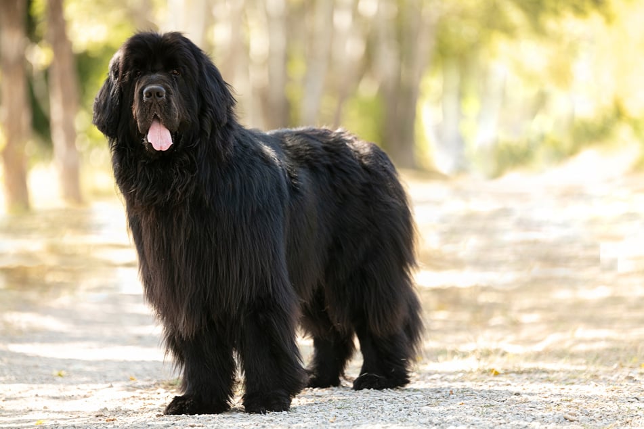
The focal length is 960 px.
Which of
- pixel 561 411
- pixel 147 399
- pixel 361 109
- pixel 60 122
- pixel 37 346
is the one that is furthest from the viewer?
pixel 361 109

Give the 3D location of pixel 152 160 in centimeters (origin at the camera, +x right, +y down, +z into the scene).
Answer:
(-101, -33, 572)

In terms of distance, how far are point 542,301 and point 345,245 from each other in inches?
265

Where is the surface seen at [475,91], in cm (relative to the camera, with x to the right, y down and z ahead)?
(1120, -900, 6962)

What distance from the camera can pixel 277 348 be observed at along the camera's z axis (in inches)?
232

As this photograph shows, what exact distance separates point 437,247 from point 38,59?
16.8m

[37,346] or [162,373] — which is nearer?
[162,373]

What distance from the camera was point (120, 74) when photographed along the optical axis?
18.9ft

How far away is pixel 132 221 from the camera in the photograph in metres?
6.04

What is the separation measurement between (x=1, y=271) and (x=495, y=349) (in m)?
8.47

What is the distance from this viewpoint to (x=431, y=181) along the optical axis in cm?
3183

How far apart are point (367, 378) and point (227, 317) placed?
4.66 feet

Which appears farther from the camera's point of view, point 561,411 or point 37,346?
point 37,346

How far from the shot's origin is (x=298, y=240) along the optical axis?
6.40 meters

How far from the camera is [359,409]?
5.81 meters

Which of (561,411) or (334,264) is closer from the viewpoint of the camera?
(561,411)

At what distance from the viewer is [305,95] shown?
1167 inches

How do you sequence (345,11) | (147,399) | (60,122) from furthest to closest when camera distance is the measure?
(345,11)
(60,122)
(147,399)

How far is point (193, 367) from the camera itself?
6039mm

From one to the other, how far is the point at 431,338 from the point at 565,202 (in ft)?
49.8

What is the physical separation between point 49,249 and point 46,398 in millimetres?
9877

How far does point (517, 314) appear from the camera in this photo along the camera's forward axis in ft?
38.8

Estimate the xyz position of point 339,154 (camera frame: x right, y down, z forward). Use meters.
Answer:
(0.13, -0.44, 6.98)
